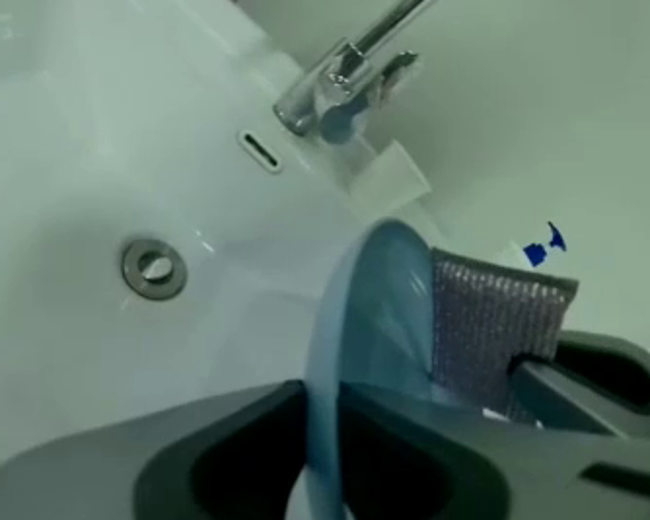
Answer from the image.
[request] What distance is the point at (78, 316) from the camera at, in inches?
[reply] 7.5 inches
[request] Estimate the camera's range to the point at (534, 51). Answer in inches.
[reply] 14.5 inches
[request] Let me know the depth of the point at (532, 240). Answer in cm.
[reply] 36.2 centimeters
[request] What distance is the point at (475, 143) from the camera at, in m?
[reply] 0.474 meters
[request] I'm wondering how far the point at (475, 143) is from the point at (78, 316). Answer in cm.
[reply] 60.4 centimeters
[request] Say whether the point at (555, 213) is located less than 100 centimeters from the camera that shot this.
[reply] yep
